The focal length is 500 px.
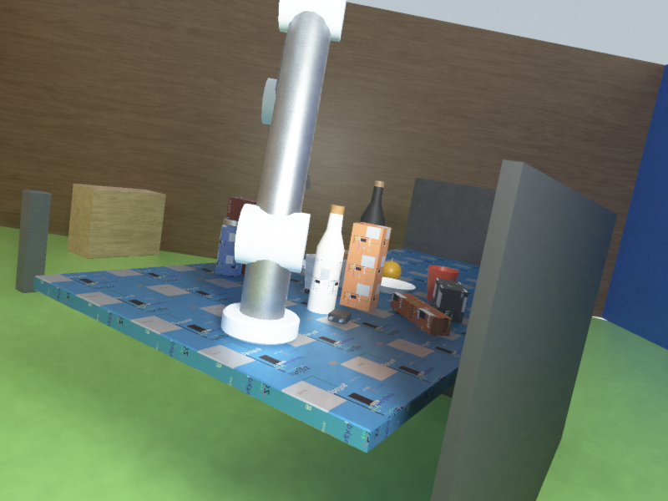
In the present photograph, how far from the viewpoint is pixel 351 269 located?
1.146 meters

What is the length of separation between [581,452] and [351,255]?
156.7cm

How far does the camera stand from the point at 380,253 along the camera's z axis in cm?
112.9

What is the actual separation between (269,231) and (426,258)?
1546 mm

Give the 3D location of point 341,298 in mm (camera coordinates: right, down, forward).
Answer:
(19, 112, 1160)

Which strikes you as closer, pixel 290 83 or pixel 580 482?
pixel 290 83

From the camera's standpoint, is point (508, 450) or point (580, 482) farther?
point (580, 482)

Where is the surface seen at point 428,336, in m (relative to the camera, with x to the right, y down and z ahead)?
(0.195, 0.178, 1.023)

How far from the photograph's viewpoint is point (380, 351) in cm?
88.4

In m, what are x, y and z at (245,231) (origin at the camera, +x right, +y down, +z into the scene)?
(-0.144, -0.030, 0.803)

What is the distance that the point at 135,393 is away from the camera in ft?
6.285

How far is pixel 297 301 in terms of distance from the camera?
1.132m

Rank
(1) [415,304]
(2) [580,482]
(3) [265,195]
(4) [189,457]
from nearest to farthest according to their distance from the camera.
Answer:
1. (3) [265,195]
2. (1) [415,304]
3. (4) [189,457]
4. (2) [580,482]

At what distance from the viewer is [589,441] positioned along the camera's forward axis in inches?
85.39

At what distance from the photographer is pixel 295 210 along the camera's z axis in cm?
83.6

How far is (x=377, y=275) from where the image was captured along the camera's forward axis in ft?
3.752

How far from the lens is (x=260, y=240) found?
803 mm

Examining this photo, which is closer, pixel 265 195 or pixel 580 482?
pixel 265 195

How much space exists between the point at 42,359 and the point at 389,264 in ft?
5.074

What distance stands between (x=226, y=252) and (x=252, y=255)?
439 mm

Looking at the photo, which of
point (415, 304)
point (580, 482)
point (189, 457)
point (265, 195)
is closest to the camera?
point (265, 195)

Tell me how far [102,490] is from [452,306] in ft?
3.504

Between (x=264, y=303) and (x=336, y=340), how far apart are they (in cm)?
16.0
